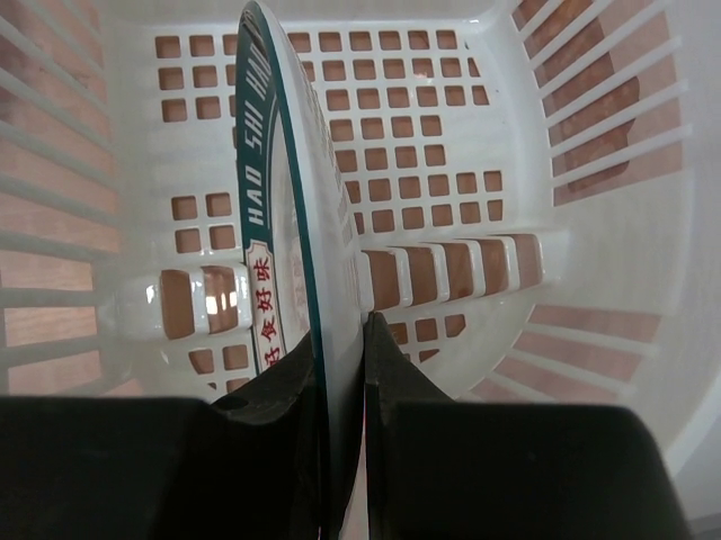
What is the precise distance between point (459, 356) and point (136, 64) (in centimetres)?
29.0

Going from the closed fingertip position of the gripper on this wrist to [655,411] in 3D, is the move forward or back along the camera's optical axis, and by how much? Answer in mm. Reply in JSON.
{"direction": "forward", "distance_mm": 32}

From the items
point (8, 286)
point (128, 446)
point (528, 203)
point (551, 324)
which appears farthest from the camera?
point (528, 203)

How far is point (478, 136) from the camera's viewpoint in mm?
326

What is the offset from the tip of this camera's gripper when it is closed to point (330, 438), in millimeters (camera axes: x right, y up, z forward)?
(-2, -15, -62)

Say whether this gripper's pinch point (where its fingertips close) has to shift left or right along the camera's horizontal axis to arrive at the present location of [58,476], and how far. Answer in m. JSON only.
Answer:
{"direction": "left", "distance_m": 0.016}

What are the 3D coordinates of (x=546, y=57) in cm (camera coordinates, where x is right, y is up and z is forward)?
(11.9, 14.1, 29.5)

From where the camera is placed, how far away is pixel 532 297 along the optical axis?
297mm

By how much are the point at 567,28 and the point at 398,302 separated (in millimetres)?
201

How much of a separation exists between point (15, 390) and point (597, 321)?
26.7cm

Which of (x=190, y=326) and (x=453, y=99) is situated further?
(x=453, y=99)

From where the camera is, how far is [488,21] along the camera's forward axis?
1.060ft

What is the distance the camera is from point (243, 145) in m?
0.224

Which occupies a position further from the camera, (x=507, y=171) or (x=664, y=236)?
(x=507, y=171)

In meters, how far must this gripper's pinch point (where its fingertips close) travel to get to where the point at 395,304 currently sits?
0.121

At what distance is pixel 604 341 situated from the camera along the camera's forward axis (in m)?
0.228

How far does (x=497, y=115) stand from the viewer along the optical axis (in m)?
0.330

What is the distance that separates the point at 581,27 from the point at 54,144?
0.970ft

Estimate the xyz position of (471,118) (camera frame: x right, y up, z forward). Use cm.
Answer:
(7.5, 11.0, 32.6)

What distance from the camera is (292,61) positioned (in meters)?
0.104

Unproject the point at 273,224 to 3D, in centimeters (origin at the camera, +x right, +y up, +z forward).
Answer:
(-5.0, 2.2, 22.9)

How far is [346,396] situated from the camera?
96 mm

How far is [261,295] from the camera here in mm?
246

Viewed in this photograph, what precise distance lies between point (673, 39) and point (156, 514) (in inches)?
10.95

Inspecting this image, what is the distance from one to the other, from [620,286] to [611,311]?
1.5cm

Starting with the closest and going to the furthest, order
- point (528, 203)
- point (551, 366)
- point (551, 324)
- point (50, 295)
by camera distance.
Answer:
1. point (50, 295)
2. point (551, 366)
3. point (551, 324)
4. point (528, 203)
